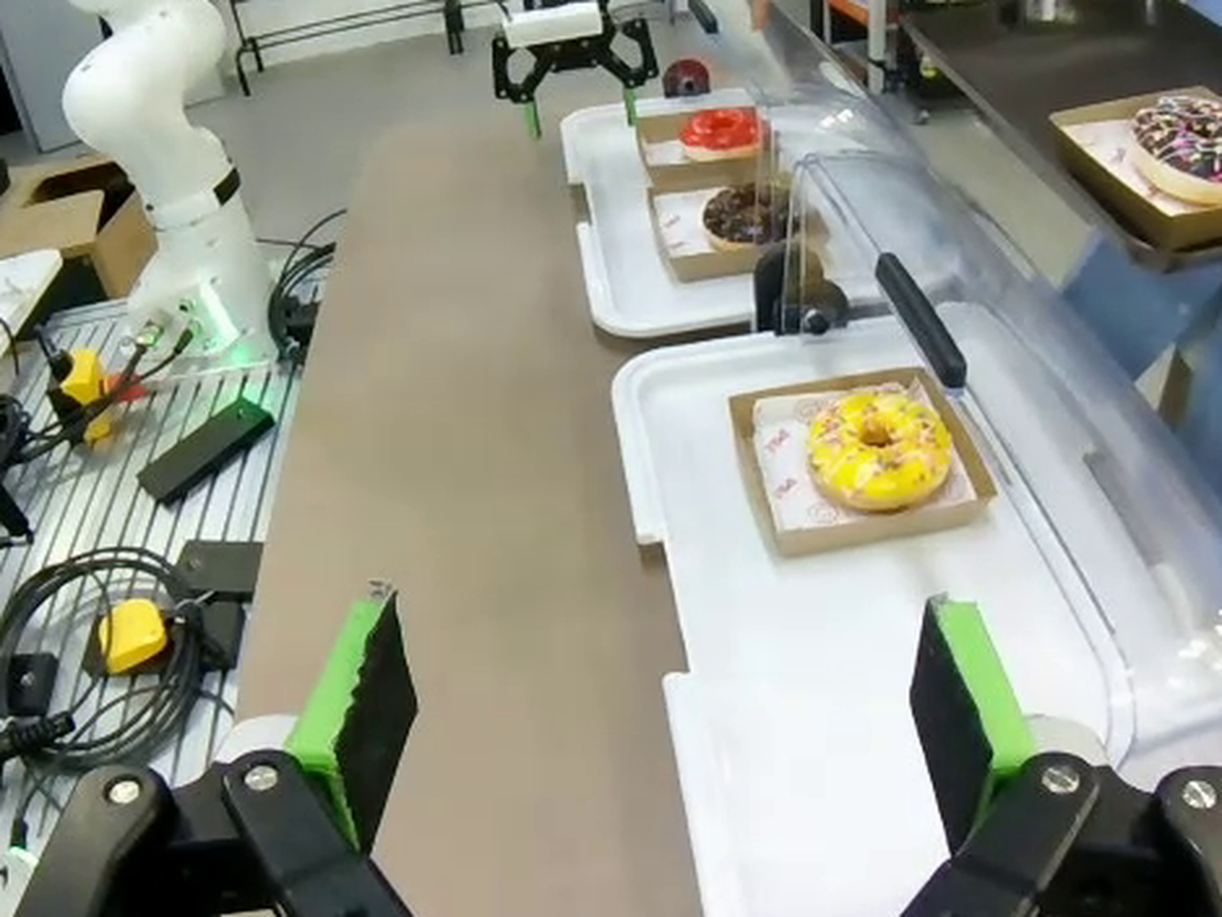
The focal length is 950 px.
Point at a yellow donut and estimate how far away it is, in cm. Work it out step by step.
Position in the image: (881, 449)
Endpoints: (809, 451), (949, 451)
Span in the image = 949 - 809 = 140 px
Actual span: about 9.0 cm
Depth = focal length * actual span / span in the image = 950 * 9.0 / 140 = 61.1 cm
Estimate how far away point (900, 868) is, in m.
0.39
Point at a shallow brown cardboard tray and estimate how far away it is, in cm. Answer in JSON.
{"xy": [921, 519], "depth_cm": 54.8}
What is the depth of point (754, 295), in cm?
70.7
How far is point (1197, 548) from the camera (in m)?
0.32
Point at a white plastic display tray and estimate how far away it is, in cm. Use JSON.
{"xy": [801, 761], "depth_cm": 44.8}
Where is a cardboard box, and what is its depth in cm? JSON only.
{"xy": [835, 527], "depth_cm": 54.8}
